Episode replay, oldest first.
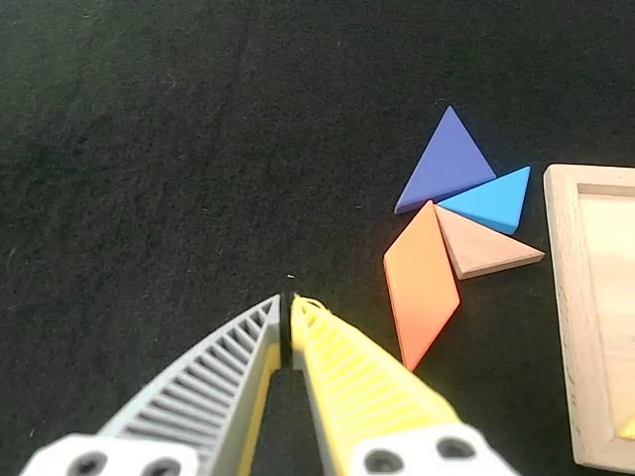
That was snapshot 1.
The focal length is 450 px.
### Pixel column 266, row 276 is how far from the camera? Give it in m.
0.189

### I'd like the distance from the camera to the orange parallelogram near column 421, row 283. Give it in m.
0.173

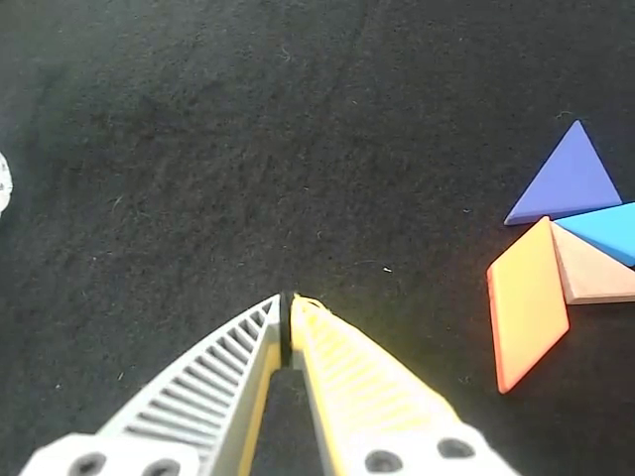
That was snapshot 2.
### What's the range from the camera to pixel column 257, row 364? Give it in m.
0.104

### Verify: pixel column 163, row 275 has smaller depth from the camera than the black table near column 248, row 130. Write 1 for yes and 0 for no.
1

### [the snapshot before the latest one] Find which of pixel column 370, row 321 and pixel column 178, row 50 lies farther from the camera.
pixel column 178, row 50

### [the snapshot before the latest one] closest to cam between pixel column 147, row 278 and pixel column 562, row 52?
pixel column 147, row 278

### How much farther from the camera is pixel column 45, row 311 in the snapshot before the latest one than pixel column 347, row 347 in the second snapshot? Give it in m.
0.082

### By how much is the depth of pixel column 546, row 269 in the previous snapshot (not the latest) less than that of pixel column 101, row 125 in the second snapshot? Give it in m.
0.058

